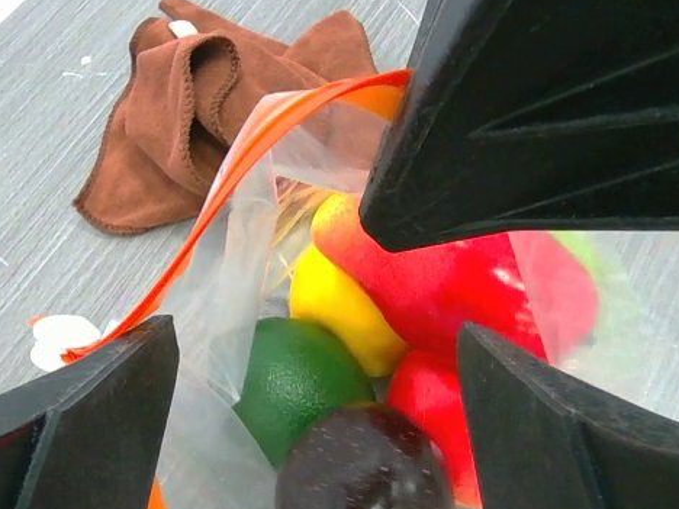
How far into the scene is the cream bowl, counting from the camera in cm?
I can't find the cream bowl in this picture.
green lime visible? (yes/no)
yes
